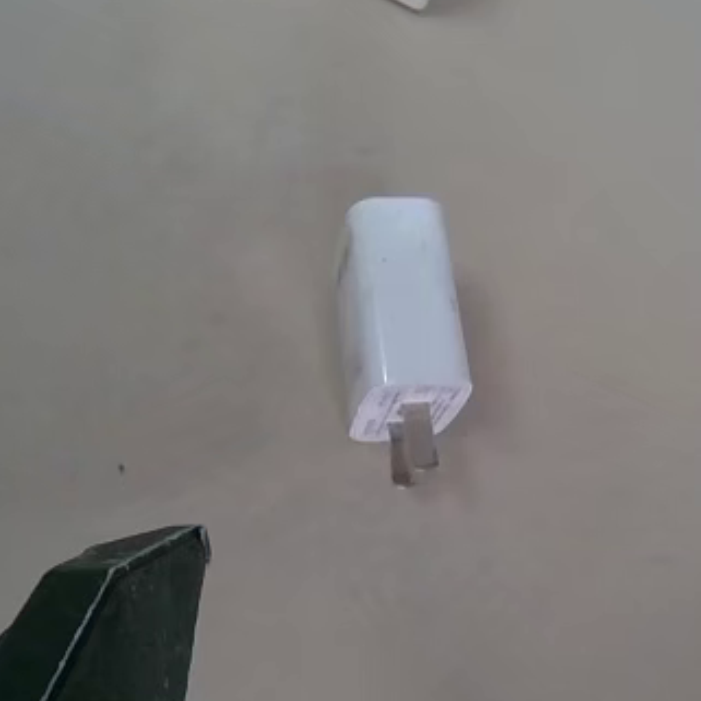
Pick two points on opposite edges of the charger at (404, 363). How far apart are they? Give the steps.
True size: about 6.5 cm
Opposite edges: (387, 198), (416, 469)
Size in pixels = sqrt((416 - 387)^2 + (469 - 198)^2) = 273 px
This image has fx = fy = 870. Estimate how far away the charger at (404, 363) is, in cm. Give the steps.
Depth = focal length * true size / size in pixels = 870 * 6.5 / 273 = 20.7 cm
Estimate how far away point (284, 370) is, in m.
0.223
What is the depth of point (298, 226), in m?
0.235
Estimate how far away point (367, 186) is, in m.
0.244
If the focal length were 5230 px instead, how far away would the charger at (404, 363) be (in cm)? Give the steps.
Depth = focal length * true size / size in pixels = 5230 * 6.5 / 273 = 124.5 cm
